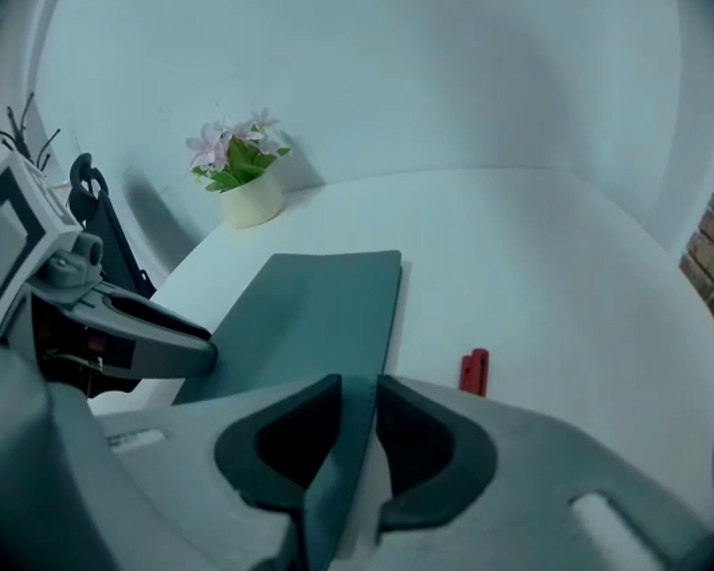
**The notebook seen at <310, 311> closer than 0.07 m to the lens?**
nope

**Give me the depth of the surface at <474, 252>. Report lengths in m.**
0.183 m

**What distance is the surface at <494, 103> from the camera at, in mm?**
236 mm

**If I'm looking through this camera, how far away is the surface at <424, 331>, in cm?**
14.3 cm

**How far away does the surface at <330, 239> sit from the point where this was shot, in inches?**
10.1 in

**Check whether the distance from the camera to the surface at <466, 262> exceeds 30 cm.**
nope

